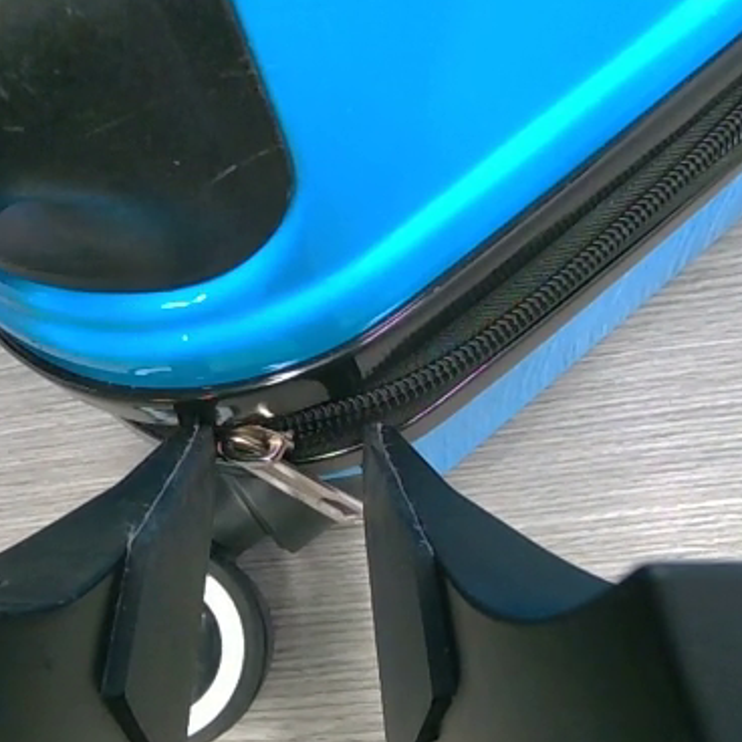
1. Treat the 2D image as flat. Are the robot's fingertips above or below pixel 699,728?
Above
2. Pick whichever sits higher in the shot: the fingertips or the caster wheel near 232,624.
The fingertips
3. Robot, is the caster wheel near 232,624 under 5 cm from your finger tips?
No
